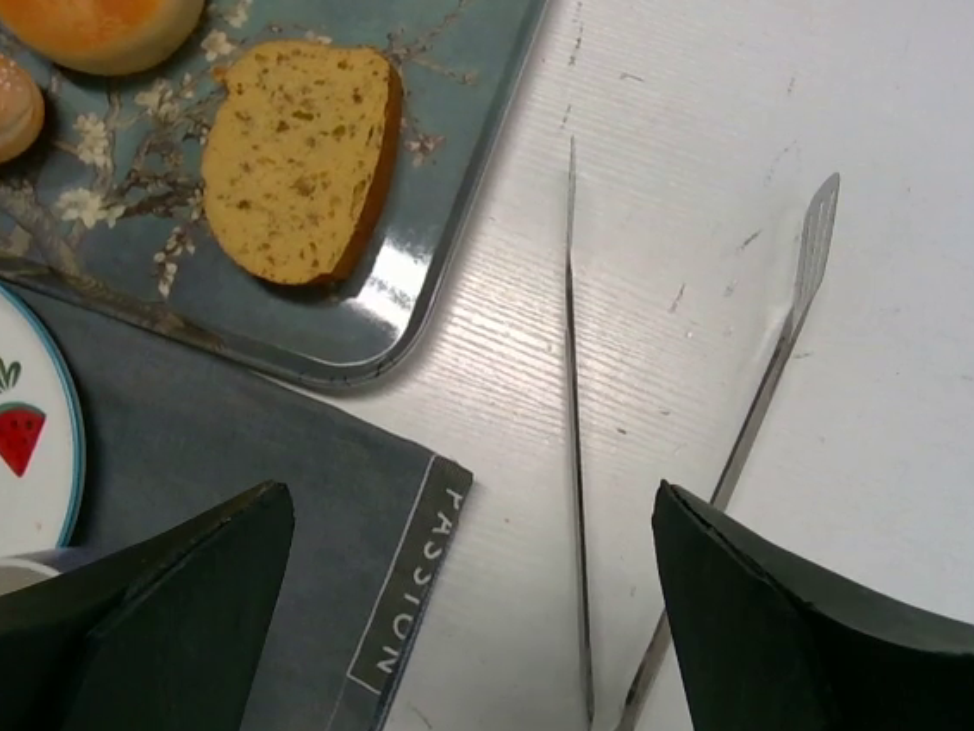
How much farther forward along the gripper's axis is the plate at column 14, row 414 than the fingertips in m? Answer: roughly 0.122 m
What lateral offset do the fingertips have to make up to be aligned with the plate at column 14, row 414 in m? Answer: 0.227 m to the left
